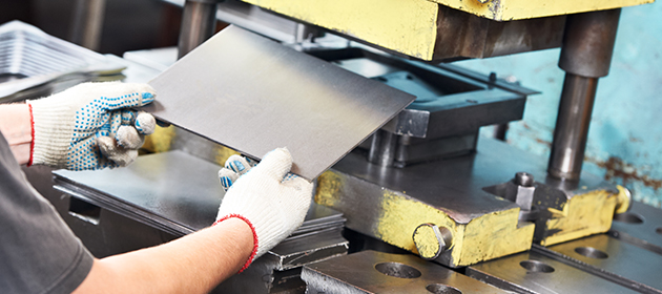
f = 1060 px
### How far is the hex bolt at column 432, row 240 from the white knit glove at column 90, row 126?
49 cm

### depth from camera for the spot at pixel column 393, row 13
141 cm

### I'd like the distance from the camera to the white knit glove at column 90, row 126.
144 cm

### Tell me the distance between the yellow painted machine part at column 418, row 213 and the metal shaft at column 581, row 87.
34 cm

